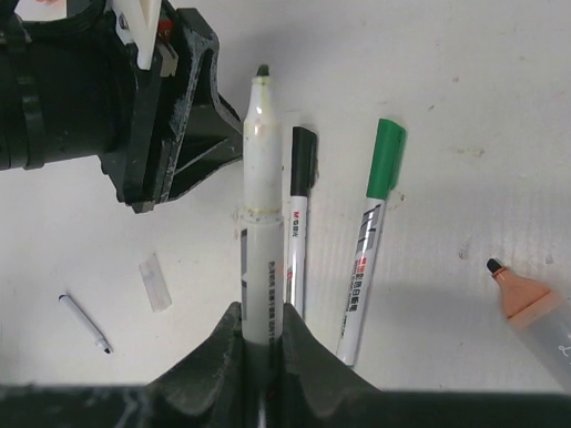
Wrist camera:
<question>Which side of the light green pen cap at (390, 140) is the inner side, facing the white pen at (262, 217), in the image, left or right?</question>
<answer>Left.</answer>
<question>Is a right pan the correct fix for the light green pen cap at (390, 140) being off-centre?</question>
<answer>Yes.</answer>
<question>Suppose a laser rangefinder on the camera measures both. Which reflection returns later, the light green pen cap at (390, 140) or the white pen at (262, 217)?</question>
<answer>The light green pen cap.</answer>
